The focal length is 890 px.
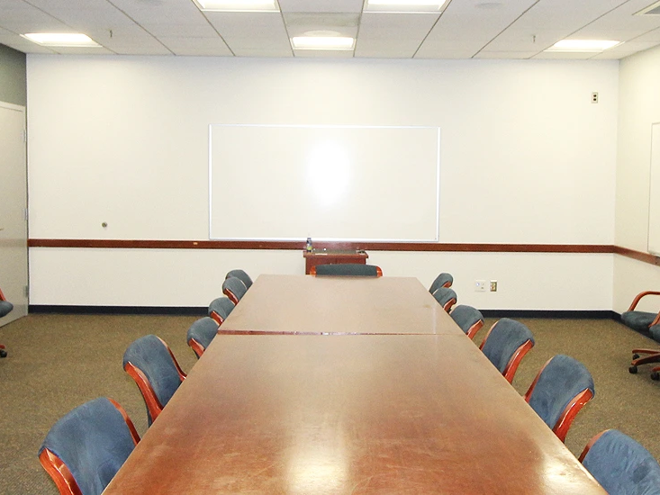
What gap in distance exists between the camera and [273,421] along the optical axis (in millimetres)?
2540

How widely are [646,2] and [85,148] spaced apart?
16.6 feet

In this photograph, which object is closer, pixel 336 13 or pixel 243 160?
pixel 336 13

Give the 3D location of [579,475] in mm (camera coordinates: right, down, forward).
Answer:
(595, 545, 2119)

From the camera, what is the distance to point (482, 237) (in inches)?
332

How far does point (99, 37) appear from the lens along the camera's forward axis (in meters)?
7.20

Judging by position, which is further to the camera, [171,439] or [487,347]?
[487,347]

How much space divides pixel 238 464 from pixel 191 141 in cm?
639

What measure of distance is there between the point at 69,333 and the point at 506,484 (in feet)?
19.6

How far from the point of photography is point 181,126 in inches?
326

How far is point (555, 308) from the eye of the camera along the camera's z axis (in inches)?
336

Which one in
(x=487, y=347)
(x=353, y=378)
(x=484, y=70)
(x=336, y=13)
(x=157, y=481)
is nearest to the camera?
(x=157, y=481)

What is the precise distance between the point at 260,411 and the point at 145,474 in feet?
1.97

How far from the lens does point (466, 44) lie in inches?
289

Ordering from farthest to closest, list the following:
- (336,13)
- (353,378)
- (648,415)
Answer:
(336,13), (648,415), (353,378)

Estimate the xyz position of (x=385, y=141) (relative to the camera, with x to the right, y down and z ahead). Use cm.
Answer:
(52, -99, 832)

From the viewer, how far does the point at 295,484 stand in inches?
80.5

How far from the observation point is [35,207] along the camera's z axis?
328 inches

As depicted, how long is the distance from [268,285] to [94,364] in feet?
5.31

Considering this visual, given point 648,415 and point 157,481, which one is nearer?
point 157,481

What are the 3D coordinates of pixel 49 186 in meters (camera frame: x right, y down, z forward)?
(-2.62, -0.57, 8.30)

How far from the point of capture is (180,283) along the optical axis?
27.7ft

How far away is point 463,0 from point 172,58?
3487 millimetres
